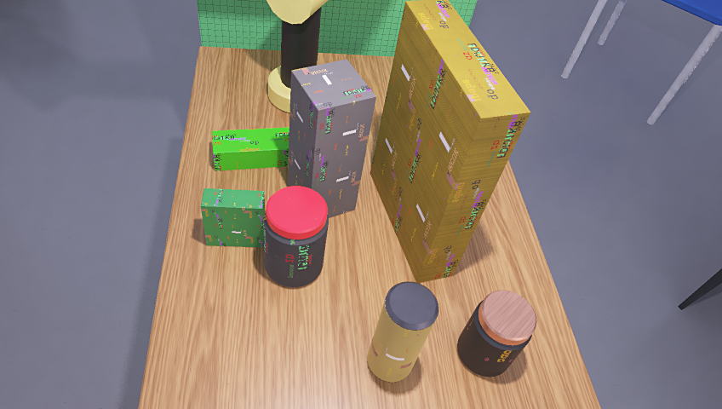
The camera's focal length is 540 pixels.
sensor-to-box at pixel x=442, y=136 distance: 55.7 centimeters.
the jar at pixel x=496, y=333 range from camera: 55.2 centimeters.
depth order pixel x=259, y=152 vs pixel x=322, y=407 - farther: Pixel x=259, y=152.
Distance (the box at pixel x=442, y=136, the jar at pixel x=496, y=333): 21.0 centimeters.
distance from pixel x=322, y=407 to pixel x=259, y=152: 35.9 centimeters.
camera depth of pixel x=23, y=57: 188.0 centimeters.
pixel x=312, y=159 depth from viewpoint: 63.9 centimeters.
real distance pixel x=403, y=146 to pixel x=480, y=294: 21.6 centimeters.
